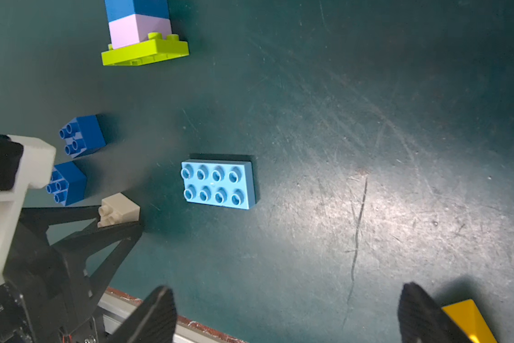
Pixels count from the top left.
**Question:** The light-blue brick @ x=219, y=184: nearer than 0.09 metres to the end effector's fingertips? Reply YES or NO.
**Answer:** NO

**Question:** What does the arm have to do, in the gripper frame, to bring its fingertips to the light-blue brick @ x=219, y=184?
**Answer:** left 0.048 metres / down 0.051 metres / forward 0.131 metres

